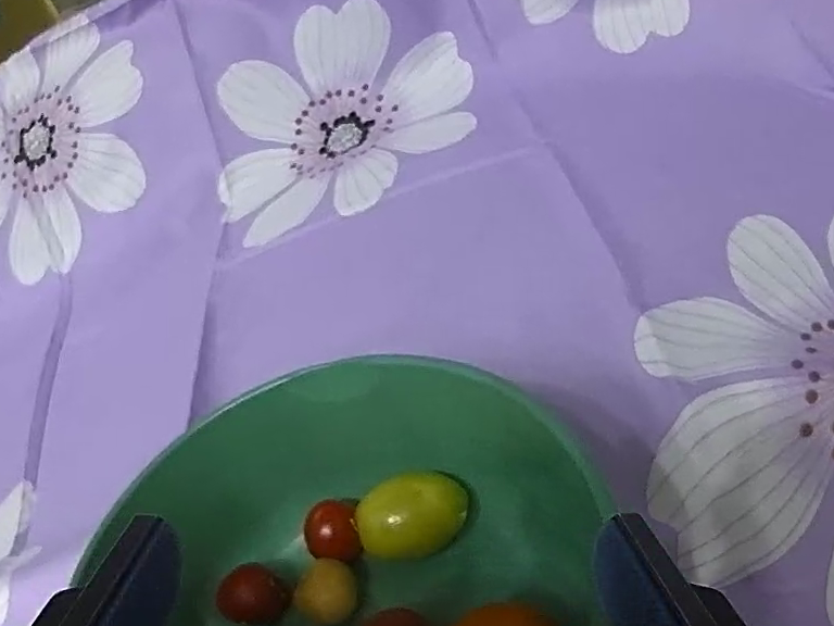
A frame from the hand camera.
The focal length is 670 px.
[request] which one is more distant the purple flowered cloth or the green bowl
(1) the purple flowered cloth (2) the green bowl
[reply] 1
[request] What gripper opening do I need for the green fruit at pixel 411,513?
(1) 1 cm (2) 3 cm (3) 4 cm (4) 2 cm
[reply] 3
